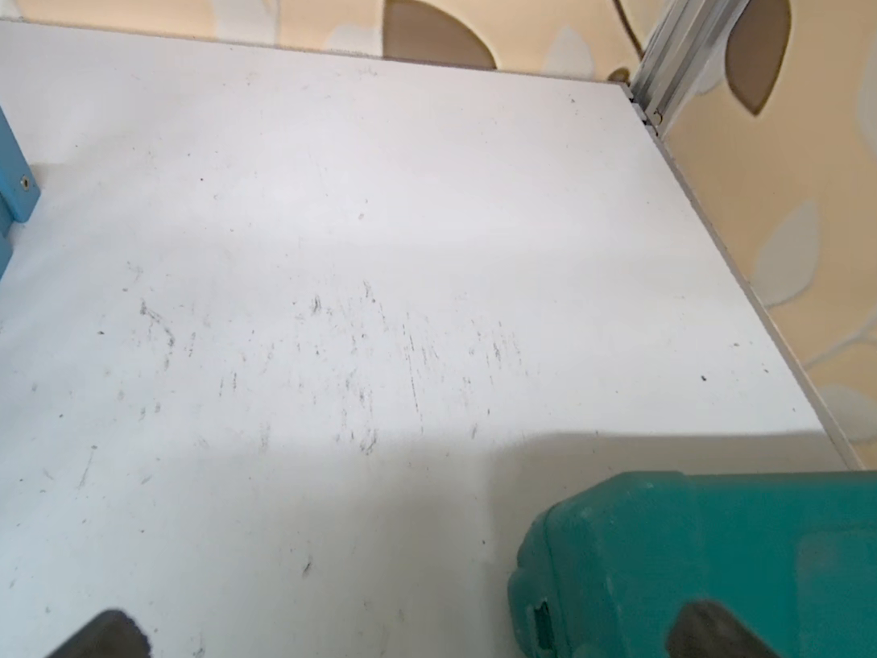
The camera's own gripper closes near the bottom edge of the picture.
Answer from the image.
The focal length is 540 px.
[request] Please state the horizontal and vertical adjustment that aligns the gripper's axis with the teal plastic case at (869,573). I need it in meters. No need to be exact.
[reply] 0.15 m right, 0.05 m down
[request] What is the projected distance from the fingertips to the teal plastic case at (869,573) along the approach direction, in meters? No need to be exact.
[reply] 0.06 m
